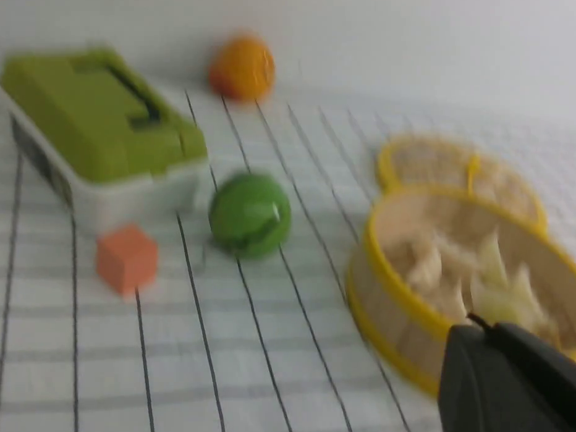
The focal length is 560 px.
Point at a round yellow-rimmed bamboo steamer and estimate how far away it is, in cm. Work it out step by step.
Position in the image: (437, 160)
Endpoints: (379, 155), (534, 193)
Span in the image = √((534 − 379)² + (193 − 155)²) = 160 px
Actual span ≈ 20.5 cm
Distance from the camera = focal length × actual span / span in the image = 560 × 20.5 / 160 = 71.8 cm
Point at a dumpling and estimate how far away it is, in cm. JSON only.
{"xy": [492, 264], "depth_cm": 50.7}
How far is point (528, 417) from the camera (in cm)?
8.6
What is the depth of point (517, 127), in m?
0.945
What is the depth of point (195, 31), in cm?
71.7
